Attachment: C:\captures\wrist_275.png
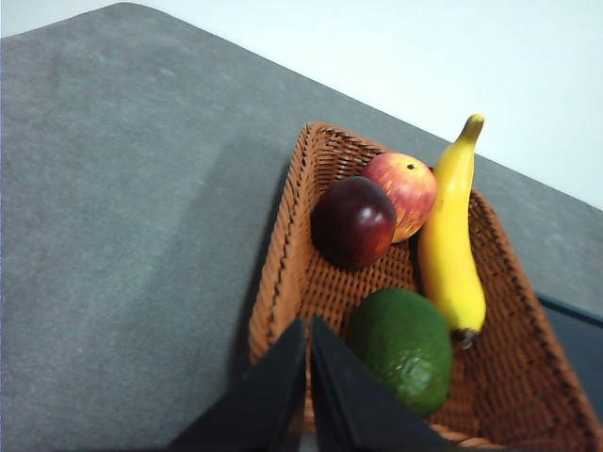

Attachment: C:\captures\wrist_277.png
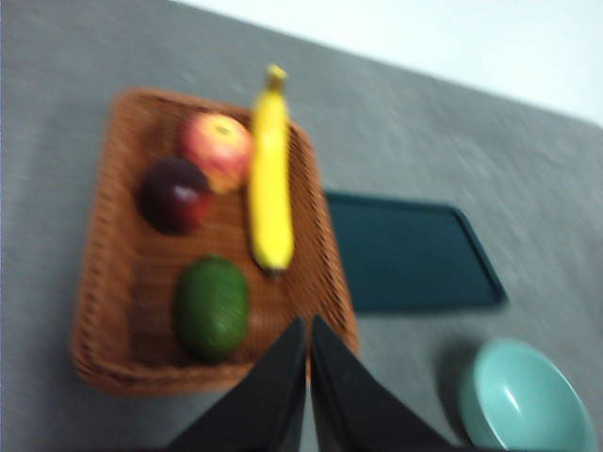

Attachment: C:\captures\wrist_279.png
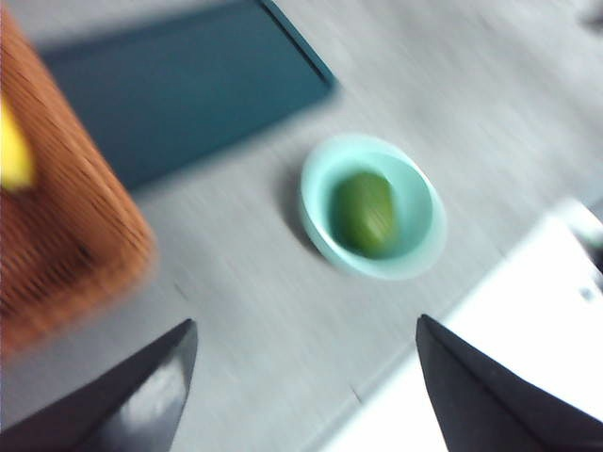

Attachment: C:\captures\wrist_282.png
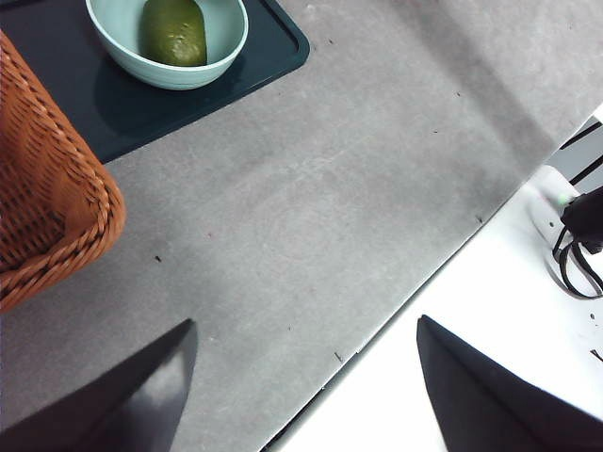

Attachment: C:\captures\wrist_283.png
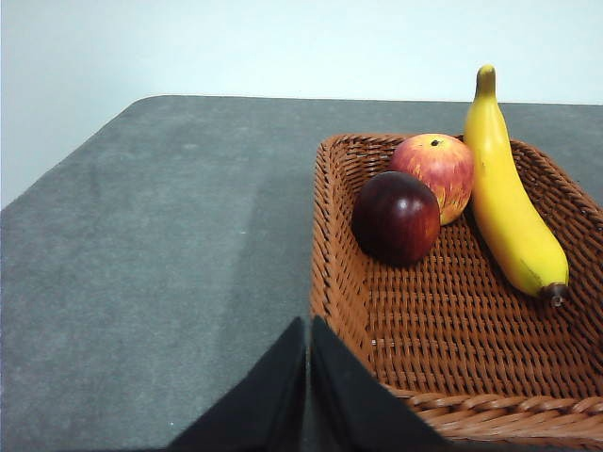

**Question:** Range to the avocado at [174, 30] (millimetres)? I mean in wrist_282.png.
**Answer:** 344 mm.

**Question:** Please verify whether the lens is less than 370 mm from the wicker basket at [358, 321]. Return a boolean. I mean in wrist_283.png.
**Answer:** True

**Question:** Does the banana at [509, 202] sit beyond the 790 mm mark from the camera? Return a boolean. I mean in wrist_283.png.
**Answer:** False

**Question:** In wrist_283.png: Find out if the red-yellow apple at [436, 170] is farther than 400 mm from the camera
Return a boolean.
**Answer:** False

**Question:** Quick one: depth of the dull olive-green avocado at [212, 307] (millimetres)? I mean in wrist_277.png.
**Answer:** 305 mm.

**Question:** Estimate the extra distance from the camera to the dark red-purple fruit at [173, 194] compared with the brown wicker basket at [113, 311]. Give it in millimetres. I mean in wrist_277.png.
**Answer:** Looks like 50 mm.

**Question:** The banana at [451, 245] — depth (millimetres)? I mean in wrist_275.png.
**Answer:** 346 mm from the camera.

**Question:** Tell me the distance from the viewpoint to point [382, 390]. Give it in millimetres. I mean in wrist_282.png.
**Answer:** Maybe 340 mm.

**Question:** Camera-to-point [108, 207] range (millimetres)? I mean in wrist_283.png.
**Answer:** 403 mm.

